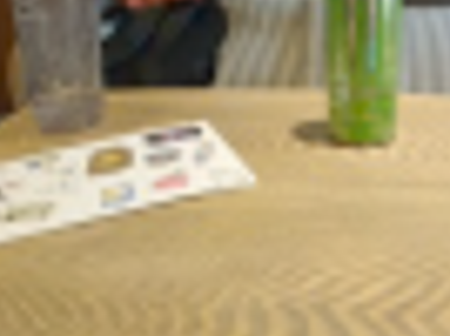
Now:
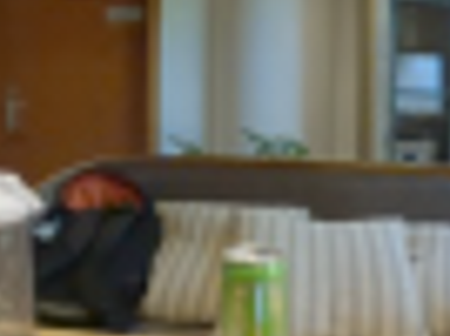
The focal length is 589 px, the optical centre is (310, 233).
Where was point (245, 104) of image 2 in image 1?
out of view
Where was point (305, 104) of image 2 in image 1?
out of view
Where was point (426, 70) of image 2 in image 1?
out of view
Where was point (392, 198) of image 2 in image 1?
out of view
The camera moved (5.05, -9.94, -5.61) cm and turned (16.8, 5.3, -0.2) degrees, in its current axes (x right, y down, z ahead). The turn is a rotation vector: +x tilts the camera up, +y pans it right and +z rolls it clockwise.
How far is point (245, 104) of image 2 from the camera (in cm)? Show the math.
Match in image 1: out of view, so can't triangulate
Depth: about 285.6 cm
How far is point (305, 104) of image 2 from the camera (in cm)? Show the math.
Match in image 1: out of view, so can't triangulate
Depth: about 289.2 cm
